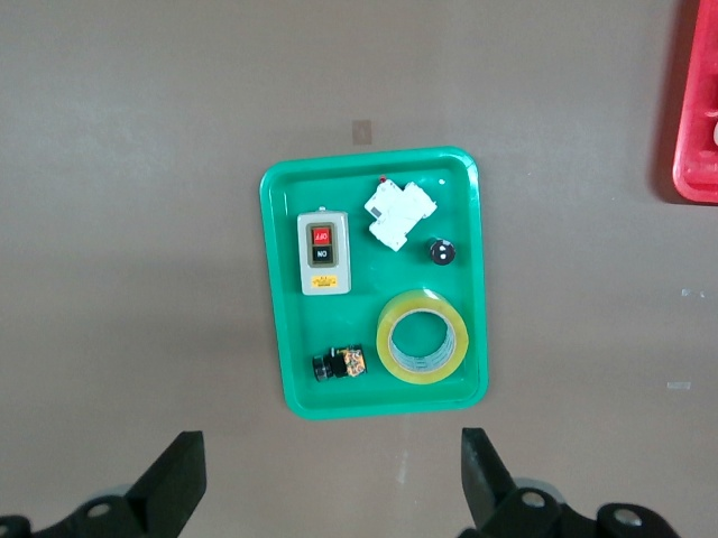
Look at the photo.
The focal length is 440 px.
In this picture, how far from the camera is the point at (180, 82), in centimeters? About 52.2 cm.
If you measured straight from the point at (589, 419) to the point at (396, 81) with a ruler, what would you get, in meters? About 0.508 m.
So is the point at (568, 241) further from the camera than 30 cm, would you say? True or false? True.
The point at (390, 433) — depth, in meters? About 0.594 m.
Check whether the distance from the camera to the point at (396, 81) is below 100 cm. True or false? True.
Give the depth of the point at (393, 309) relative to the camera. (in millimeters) About 523 mm.
